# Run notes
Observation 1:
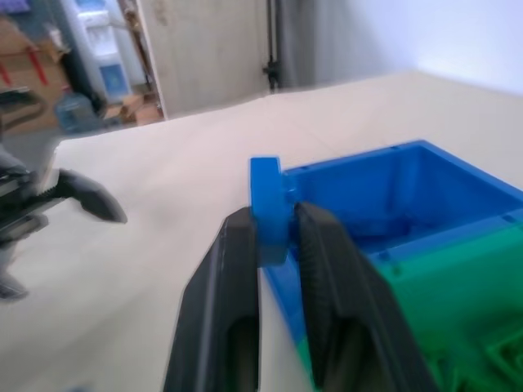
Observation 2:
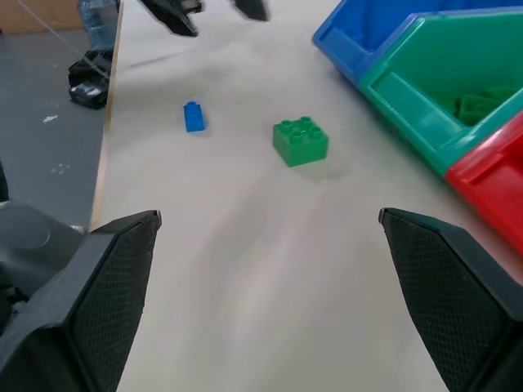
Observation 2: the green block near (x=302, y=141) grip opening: 0.04 meters.
